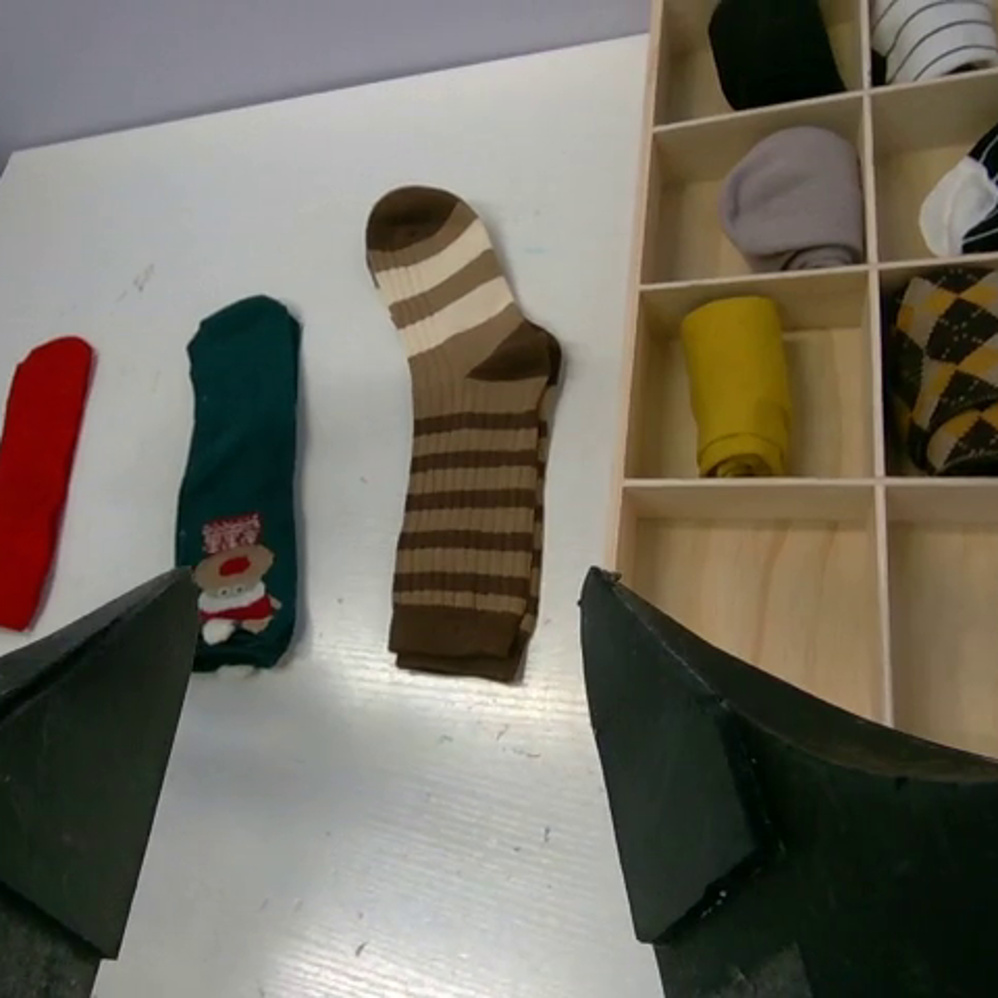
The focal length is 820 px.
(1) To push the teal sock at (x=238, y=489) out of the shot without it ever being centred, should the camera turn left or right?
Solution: right
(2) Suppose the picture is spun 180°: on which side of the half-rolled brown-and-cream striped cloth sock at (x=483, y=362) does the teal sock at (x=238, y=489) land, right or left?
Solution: right
